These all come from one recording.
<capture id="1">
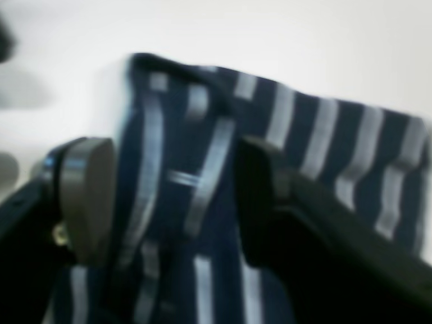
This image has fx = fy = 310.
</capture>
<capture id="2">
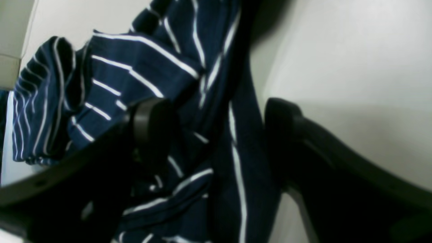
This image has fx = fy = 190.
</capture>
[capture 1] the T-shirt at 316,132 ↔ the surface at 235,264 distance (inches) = 4
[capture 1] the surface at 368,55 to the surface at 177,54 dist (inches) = 6
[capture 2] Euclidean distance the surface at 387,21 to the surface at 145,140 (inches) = 5
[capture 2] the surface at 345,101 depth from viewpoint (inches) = 4
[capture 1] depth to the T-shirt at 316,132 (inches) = 9
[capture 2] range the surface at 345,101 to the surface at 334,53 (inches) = 1
